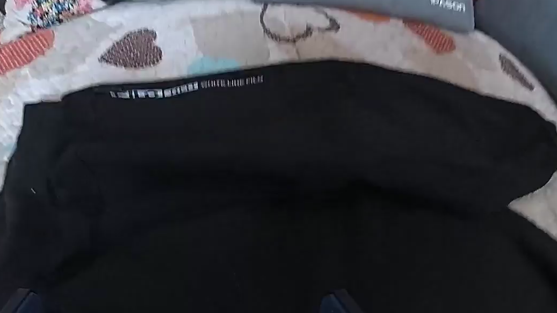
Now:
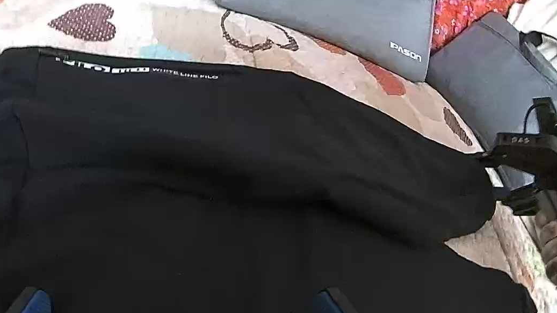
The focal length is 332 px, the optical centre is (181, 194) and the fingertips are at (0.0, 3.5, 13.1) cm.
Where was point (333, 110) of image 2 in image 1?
[378, 87]
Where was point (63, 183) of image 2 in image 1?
[132, 210]
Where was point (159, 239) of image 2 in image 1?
[220, 246]
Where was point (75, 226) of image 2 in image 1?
[145, 245]
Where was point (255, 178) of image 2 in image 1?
[301, 176]
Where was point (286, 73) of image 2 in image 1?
[326, 61]
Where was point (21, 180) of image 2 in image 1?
[96, 212]
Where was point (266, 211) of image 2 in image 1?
[317, 209]
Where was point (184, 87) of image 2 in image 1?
[231, 96]
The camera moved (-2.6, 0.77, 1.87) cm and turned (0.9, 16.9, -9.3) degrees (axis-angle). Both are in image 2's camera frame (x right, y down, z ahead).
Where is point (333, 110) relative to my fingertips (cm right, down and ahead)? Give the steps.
Match in image 1: (378, 87)
Lens distortion: too large to triangulate
Estimated depth ~ 25.2 cm
Right of the camera ~ 12.8 cm
Down from the camera ~ -7.1 cm
Offset = (right, down, depth) - fingertips = (12.8, -7.1, 25.2) - (0.0, 3.5, 13.1) = (12.8, -10.6, 12.1) cm
Is that point where the fingertips would close? no
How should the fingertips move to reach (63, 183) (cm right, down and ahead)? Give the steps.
Match in image 1: (132, 210)
Lens distortion: too large to triangulate
Estimated depth ~ 15.6 cm
Right of the camera ~ -5.8 cm
Down from the camera ~ -0.5 cm
Offset = (right, down, depth) - fingertips = (-5.8, -0.5, 15.6) - (0.0, 3.5, 13.1) = (-5.8, -4.0, 2.5) cm
Is that point where the fingertips would close? no
